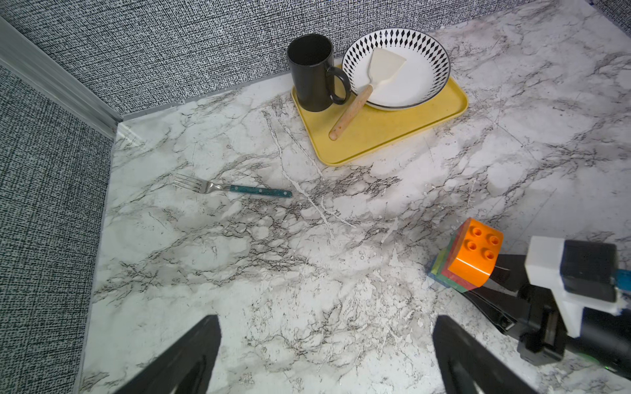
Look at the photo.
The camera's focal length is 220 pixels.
Question: Work out how far the yellow plastic tray is from the camera's viewpoint. I need it in inches. Tell me briefly.
Answer: About 16.4 in.

Question: Would you say the black mug is wider than 6.9 in? True or false?
Answer: false

Question: Of the wooden-handled spatula and the wooden handle located at (356, 105), which is a longer way from the camera? Answer in a sentence.
Answer: The wooden-handled spatula sits farther back.

Question: At what distance from the camera does the black mug appear? I need it in inches. Tell me briefly.
Answer: Around 16.0 in.

